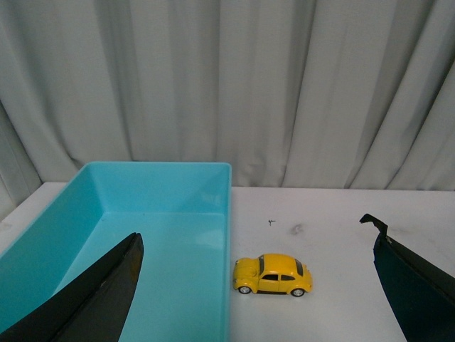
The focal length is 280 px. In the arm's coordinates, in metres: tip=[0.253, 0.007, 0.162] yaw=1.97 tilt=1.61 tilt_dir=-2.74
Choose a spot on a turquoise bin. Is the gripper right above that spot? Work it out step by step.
Turquoise bin: pixel (175, 203)
Going straight down, the gripper lands: below the image
Gap right in the image ≈ -0.097 m
Gap up in the image ≈ 0.347 m
Image right, in the arm's axes = (cos(yaw), sin(yaw)) = (cos(1.97), sin(1.97)) = (-0.389, 0.921)
Image up, in the arm's axes = (-sin(yaw), cos(yaw)) = (-0.921, -0.389)
Move = gap right × image right + gap up × image up = -0.097 × (-0.389, 0.921) + 0.347 × (-0.921, -0.389) = (-0.282, -0.224) m
New position = tip + move = (0.253, 0.007) + (-0.282, -0.224) = (-0.029, -0.217) m
Distance to move = √((-0.282)² + (-0.224)²) = 0.360 m
Lined up (within 0.02 m)? 0.360 ≥ 0.02, so no
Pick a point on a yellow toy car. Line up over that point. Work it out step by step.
Yellow toy car: pixel (272, 273)
Going straight down, the gripper lands: below the image
Gap right in the image ≈ 0.054 m
Gap up in the image ≈ 0.181 m
Image right, in the arm's axes = (cos(yaw), sin(yaw)) = (cos(1.97), sin(1.97)) = (-0.389, 0.921)
Image up, in the arm's axes = (-sin(yaw), cos(yaw)) = (-0.921, -0.389)
Move = gap right × image right + gap up × image up = 0.054 × (-0.389, 0.921) + 0.181 × (-0.921, -0.389) = (-0.188, -0.021) m
New position = tip + move = (0.253, 0.007) + (-0.188, -0.021) = (0.065, -0.014) m
Distance to move = √((-0.188)² + (-0.021)²) = 0.189 m
Lined up already (within 0.02 m)? 0.189 ≥ 0.02, so no
